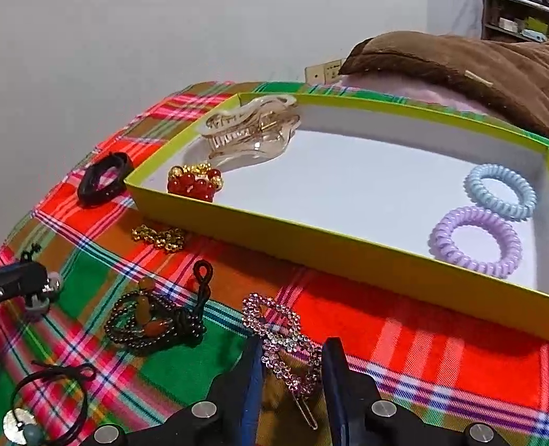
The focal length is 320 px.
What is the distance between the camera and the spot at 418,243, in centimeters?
16.7 centimeters
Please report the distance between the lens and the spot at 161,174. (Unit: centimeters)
23.5 centimeters
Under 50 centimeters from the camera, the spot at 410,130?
yep
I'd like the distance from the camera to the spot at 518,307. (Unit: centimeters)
10.8 centimeters
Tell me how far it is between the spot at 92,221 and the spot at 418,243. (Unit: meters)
0.241 meters
